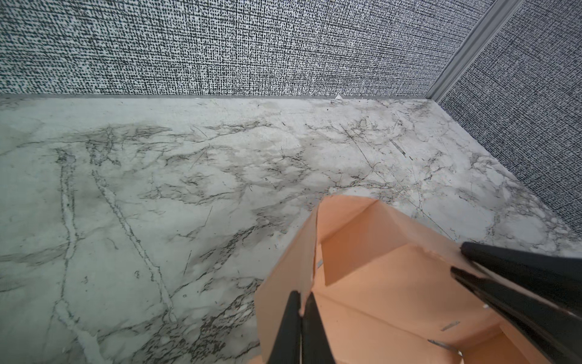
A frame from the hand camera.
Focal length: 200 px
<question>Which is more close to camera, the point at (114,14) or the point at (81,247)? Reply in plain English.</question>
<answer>Of the point at (114,14) and the point at (81,247), the one in front from the camera's view is the point at (81,247).</answer>
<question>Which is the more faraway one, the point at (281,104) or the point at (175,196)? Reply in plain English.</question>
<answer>Checking the point at (281,104) against the point at (175,196), the farther from the camera turns out to be the point at (281,104).</answer>
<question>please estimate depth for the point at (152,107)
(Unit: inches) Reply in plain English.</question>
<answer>The z-distance from the camera to the point at (152,107) is 11.1 in.</answer>
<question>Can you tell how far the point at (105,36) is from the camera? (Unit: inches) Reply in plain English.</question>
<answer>The point at (105,36) lies at roughly 10.4 in from the camera.</answer>
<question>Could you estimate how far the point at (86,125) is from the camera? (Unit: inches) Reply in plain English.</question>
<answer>The camera's distance to the point at (86,125) comes out to 9.4 in.</answer>
